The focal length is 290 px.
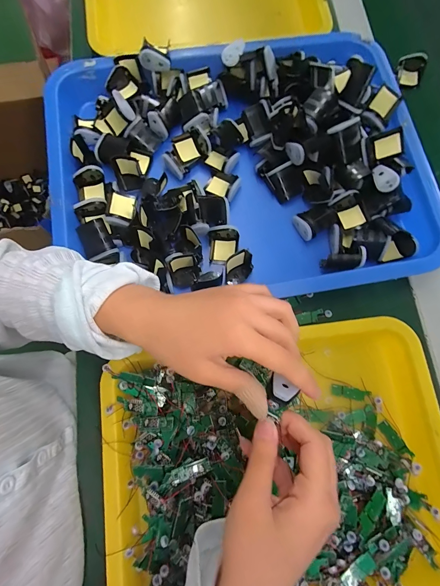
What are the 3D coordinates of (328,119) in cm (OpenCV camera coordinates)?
(13.2, -20.9, 36.0)

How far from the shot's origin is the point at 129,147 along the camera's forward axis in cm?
36.5

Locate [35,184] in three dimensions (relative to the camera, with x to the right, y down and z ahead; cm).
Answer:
(-67.5, -39.2, 105.8)

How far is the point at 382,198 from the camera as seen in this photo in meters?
0.340

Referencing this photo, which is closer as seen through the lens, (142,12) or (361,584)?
(361,584)

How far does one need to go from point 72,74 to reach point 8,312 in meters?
0.312

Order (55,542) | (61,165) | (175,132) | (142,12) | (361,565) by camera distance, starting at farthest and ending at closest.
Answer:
1. (142,12)
2. (175,132)
3. (61,165)
4. (361,565)
5. (55,542)

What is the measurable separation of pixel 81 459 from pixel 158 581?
0.129 meters

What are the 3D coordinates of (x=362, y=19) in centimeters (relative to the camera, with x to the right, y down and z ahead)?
(24.8, -47.4, 52.2)

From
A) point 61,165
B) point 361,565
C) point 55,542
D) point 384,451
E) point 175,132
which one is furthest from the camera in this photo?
point 175,132

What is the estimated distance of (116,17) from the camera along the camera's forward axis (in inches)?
18.36

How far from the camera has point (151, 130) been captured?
37.2 cm

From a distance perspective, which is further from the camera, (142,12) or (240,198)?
(142,12)

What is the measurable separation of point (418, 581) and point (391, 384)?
0.173 meters

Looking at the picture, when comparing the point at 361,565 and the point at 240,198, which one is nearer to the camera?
the point at 361,565

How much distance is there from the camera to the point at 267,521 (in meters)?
0.167

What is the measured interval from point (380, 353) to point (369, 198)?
0.597 ft

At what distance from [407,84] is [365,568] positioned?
1.984ft

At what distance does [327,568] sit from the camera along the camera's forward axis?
0.250 m

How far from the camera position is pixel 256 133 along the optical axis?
371 millimetres

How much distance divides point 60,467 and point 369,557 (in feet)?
0.980

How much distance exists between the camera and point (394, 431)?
303mm

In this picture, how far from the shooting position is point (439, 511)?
0.888ft
